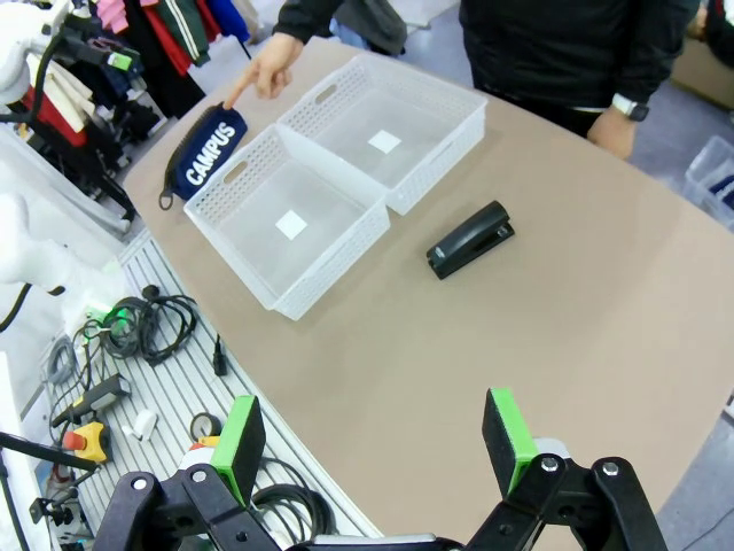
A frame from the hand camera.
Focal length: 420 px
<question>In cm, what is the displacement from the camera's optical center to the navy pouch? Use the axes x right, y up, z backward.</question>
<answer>(-30.9, 28.9, -75.9)</answer>
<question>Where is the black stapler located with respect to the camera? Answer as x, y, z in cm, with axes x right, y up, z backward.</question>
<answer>(14.7, 6.6, -49.3)</answer>
